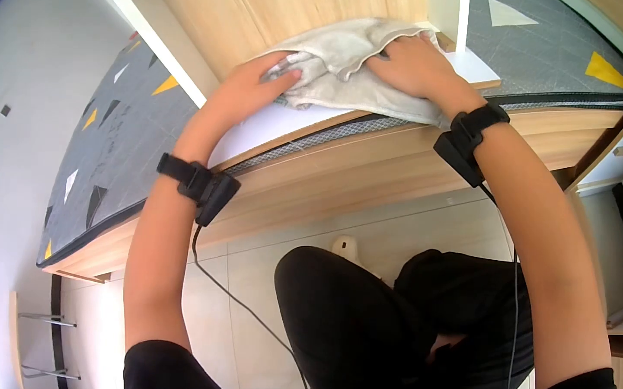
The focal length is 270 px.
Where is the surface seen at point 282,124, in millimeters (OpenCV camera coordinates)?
(-35, -83, 307)

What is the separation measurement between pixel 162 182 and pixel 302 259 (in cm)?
29.2

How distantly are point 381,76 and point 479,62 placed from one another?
0.512ft

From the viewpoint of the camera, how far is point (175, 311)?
0.238 meters

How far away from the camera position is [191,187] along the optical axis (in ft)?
0.848

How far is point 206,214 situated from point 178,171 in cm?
7.2

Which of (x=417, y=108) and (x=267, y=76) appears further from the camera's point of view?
(x=267, y=76)

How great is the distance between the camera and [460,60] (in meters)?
0.297

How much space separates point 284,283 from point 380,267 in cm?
32.2

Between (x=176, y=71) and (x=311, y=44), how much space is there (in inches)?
6.37

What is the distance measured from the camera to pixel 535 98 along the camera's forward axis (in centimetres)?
24.5

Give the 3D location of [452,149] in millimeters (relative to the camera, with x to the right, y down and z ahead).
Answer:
(152, -55, 262)

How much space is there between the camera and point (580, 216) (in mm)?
388

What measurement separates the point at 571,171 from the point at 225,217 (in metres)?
0.877

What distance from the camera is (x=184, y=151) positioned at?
0.844 ft

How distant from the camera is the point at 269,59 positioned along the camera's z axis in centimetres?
29.7

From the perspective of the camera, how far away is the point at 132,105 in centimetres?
63.0

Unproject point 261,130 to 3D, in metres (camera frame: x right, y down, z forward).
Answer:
(-0.061, -0.079, 0.313)

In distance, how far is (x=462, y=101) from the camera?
0.212m
